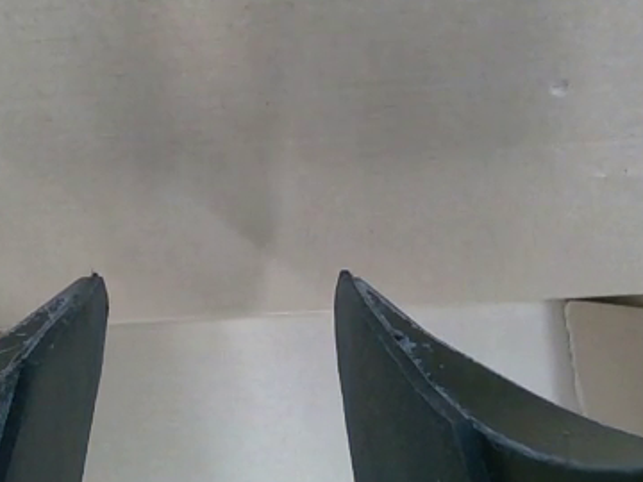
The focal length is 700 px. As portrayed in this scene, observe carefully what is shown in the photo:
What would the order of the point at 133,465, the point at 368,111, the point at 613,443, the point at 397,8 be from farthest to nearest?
the point at 133,465, the point at 368,111, the point at 397,8, the point at 613,443

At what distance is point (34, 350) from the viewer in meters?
0.098

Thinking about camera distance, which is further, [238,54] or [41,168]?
[41,168]

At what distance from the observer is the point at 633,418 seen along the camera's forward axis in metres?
0.264

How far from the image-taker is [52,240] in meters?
0.194

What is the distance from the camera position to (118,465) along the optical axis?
11.66 inches

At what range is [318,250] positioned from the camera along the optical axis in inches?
8.26

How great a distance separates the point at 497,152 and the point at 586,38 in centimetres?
3.7

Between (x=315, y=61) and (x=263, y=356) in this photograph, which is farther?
(x=263, y=356)

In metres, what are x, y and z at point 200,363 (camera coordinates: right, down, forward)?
(-0.052, 0.052, 0.298)

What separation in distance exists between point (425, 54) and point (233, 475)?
8.28 inches

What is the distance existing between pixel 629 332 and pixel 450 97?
14.1cm

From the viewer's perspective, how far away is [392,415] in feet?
0.338

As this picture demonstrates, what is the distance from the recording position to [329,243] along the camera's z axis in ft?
0.681

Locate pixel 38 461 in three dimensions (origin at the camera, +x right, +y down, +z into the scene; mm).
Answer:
(-39, 31, 95)

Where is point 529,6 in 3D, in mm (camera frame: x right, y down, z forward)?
(42, -48, 146)

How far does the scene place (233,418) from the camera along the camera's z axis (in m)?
0.299

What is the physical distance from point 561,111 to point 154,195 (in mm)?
104

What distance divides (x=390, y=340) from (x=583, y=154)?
0.101m

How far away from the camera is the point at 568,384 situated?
0.306m

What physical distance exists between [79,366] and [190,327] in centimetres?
17.9

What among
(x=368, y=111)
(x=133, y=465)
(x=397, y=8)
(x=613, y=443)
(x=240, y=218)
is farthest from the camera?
(x=133, y=465)
